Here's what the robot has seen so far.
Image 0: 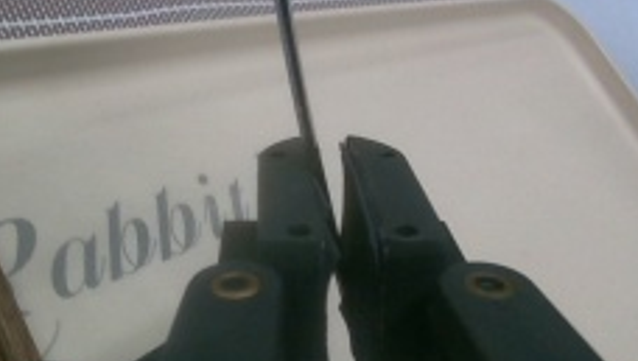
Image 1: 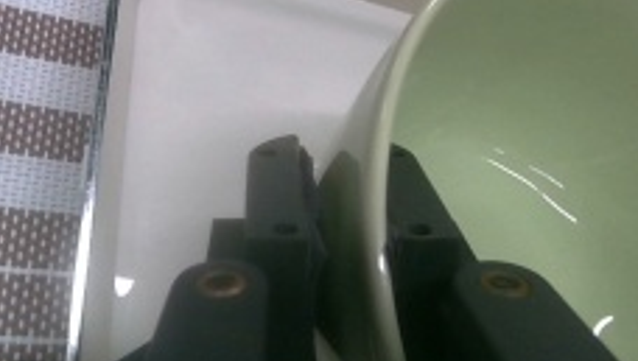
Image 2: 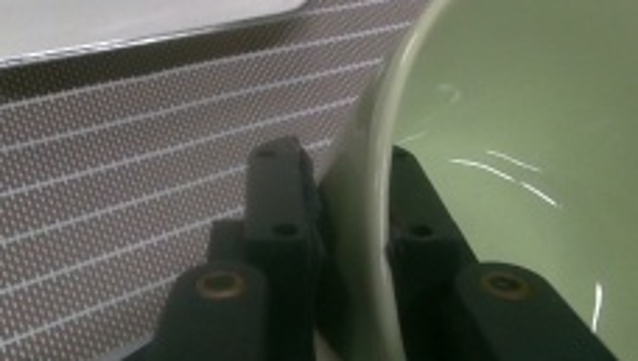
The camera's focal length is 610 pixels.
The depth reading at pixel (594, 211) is 0.152 m.
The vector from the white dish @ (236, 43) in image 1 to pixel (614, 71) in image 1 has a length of 0.087 m.
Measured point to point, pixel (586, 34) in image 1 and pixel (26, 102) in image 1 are 0.118 m apart.
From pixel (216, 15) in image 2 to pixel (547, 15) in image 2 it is 0.126 m.
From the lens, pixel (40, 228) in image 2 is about 0.165 m away.
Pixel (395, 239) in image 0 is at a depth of 0.080 m.
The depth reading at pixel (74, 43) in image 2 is 0.183 m.
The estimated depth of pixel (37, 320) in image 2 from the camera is 0.158 m.
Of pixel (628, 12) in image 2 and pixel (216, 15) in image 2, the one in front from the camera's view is pixel (628, 12) in image 2.
